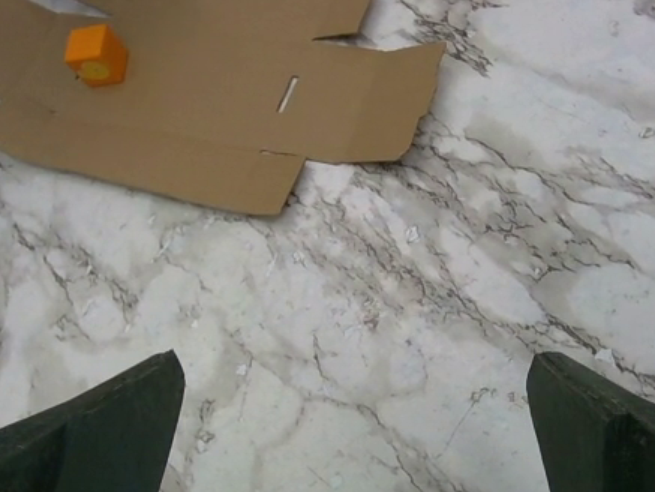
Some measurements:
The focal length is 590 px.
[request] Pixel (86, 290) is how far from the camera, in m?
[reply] It's 0.389 metres away.
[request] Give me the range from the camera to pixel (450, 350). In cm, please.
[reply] It's 30.4 centimetres away.
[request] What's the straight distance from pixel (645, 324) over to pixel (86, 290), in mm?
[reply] Just about 331 millimetres.
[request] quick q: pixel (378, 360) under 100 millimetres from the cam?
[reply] No
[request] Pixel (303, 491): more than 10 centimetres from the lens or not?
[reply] Yes
